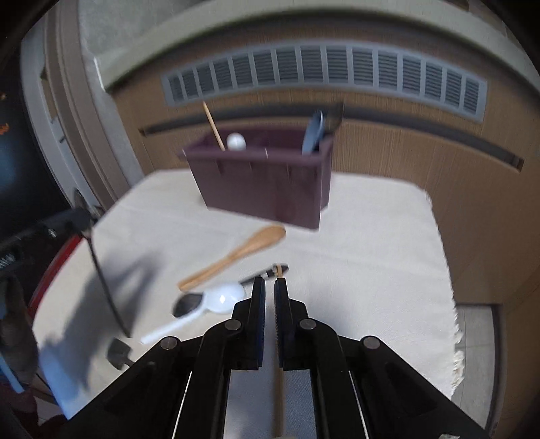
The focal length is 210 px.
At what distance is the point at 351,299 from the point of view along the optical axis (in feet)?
0.601

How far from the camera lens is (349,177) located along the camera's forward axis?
1.084 ft

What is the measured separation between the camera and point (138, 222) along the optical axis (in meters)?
0.320

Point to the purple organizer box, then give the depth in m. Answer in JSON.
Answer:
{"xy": [263, 182], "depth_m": 0.232}

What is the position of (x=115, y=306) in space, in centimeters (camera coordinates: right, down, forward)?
(-19.8, 10.0, 20.2)

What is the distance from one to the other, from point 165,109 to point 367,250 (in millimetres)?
460

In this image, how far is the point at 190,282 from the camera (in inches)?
8.58

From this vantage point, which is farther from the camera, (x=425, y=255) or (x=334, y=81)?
(x=334, y=81)

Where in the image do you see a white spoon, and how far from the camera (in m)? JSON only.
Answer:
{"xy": [223, 299], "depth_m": 0.187}

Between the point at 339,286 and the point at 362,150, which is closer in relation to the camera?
the point at 339,286

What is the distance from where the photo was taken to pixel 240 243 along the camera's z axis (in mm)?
256

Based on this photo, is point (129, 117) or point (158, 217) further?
point (129, 117)

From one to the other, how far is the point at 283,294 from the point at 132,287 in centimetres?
22.3

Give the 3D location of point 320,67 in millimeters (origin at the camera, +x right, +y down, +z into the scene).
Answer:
(74, -236, 231)

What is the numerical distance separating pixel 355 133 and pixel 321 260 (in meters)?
0.215

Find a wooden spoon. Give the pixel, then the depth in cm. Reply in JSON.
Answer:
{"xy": [236, 257], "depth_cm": 23.8}

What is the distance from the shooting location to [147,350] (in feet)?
0.534

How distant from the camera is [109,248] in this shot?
0.915ft

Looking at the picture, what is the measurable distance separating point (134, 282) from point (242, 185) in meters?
0.192

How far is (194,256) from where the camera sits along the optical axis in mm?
249
